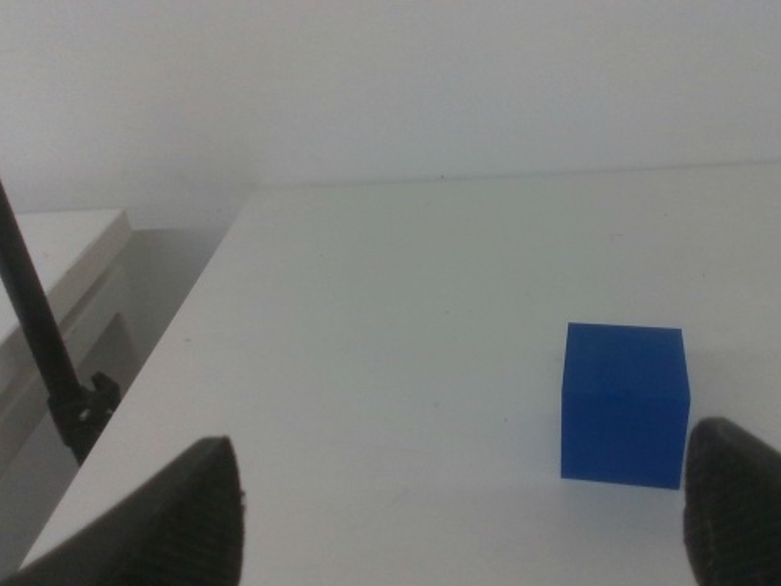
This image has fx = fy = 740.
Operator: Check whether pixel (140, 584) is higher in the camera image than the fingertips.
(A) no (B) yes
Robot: A
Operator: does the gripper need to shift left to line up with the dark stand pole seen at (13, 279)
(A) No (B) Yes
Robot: B
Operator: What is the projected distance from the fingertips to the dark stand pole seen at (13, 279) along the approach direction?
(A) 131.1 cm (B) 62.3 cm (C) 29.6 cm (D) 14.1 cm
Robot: C
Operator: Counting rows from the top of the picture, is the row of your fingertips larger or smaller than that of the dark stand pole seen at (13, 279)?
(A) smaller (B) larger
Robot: B
